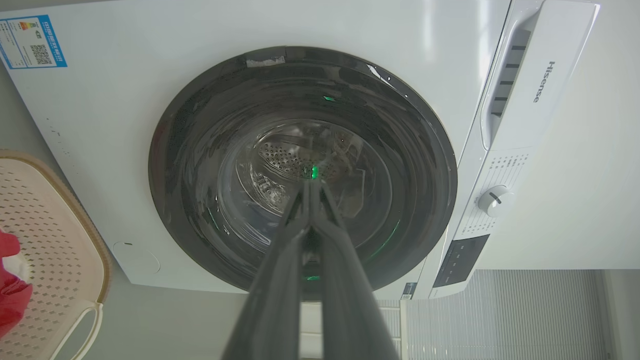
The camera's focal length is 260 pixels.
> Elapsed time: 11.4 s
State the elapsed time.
11.4 seconds
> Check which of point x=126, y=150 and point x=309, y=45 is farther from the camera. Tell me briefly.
Comparing point x=309, y=45 and point x=126, y=150, the more distant object is point x=126, y=150.
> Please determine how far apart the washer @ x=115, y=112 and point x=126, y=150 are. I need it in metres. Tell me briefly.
A straight line from the washer @ x=115, y=112 to point x=126, y=150 would be 0.070 meters long.
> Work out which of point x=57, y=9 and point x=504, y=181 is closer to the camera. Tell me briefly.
In the comparison between point x=57, y=9 and point x=504, y=181, the closer to the camera is point x=57, y=9.
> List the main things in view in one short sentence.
A white washing machine, a laundry basket with red fabric in it, and the gripper are in view.
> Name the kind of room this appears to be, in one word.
Laundry
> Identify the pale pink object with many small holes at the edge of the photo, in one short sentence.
It is a plastic laundry basket.
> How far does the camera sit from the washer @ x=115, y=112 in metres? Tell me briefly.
Looking through the camera, the washer @ x=115, y=112 is about 0.392 meters away.
